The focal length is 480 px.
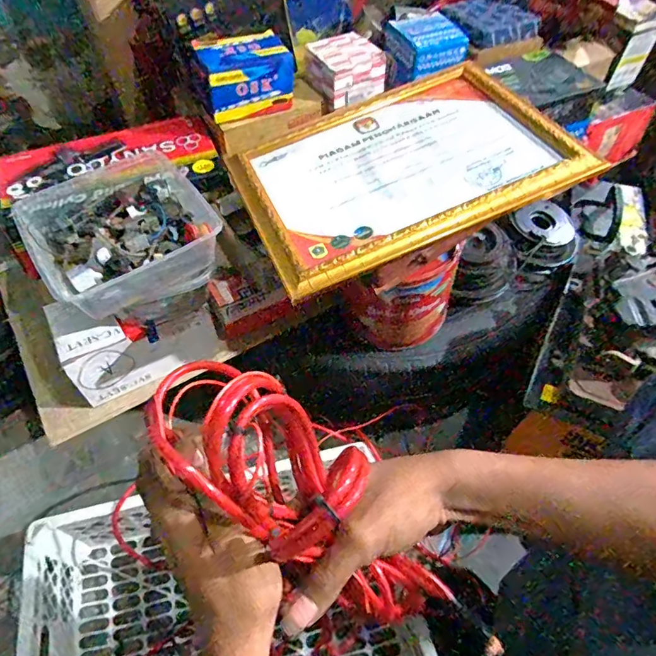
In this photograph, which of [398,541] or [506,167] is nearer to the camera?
[398,541]

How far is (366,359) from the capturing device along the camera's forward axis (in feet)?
2.201

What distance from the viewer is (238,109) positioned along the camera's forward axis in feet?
2.021

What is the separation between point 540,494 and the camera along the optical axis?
12.76 inches

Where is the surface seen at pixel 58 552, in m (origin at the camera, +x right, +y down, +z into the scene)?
(-0.351, 0.293, 0.626)

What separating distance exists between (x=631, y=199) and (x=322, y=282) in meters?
0.653

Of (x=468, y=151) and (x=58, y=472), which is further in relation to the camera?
(x=58, y=472)

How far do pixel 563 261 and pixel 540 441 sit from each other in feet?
0.979

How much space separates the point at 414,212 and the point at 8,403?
0.727 meters

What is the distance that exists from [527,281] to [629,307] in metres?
0.199

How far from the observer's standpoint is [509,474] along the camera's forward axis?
327mm

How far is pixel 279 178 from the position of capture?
542 millimetres

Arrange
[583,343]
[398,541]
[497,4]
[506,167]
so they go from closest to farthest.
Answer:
1. [398,541]
2. [506,167]
3. [583,343]
4. [497,4]

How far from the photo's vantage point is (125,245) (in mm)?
498

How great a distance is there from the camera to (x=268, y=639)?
0.278 metres

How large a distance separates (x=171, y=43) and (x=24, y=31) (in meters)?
0.271

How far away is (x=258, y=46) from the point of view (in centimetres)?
60.2

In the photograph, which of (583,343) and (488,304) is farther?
(488,304)

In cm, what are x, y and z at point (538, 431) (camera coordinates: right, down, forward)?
(26.4, 12.9, 60.1)

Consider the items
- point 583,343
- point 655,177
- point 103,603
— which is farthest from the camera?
point 655,177

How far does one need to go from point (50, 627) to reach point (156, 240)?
1.556ft

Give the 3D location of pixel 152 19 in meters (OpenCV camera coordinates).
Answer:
(-0.219, -0.385, 0.600)

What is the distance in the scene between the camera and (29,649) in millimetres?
523
